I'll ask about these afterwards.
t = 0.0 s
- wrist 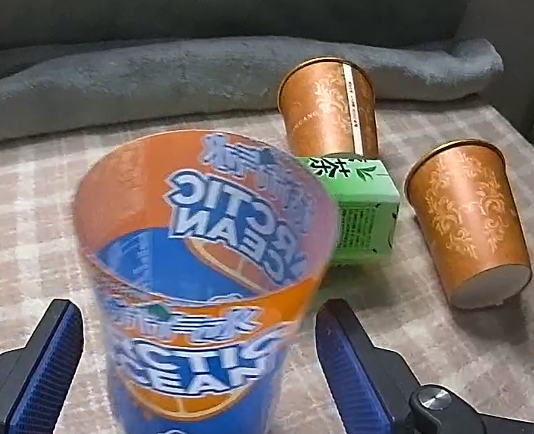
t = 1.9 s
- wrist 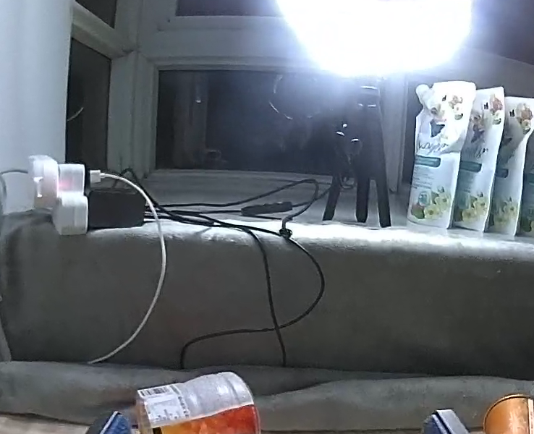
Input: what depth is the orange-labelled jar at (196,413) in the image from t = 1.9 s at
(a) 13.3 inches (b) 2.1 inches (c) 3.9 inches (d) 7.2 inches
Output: a
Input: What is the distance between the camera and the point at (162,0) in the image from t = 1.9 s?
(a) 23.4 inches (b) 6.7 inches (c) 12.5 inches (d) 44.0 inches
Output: d
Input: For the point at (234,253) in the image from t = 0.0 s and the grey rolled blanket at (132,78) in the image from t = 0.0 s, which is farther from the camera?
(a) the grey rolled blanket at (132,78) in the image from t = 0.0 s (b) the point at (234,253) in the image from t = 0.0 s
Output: a
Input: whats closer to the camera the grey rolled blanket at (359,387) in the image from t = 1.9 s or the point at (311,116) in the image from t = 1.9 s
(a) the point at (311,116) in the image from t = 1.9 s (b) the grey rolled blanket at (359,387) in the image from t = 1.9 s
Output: b
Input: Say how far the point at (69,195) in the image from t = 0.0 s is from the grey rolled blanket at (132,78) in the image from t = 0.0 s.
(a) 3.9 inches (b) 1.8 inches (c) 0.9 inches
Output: a
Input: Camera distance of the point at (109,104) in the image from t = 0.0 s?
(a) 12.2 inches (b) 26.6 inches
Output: a
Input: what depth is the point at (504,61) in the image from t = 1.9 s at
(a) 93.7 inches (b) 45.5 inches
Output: b
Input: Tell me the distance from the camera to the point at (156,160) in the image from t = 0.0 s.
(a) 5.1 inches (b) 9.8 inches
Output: a
